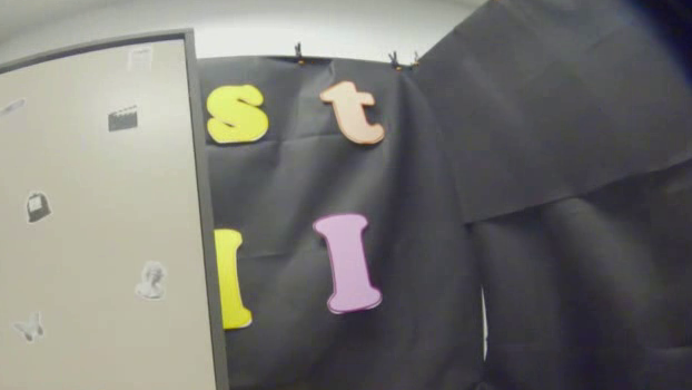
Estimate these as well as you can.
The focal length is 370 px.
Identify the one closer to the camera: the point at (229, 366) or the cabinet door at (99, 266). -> The cabinet door at (99, 266)
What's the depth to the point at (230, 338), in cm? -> 87.9 cm
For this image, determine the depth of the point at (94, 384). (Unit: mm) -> 287 mm
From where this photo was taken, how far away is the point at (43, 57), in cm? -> 41.5 cm
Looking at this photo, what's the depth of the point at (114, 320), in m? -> 0.327 m
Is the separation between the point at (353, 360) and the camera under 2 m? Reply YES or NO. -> YES
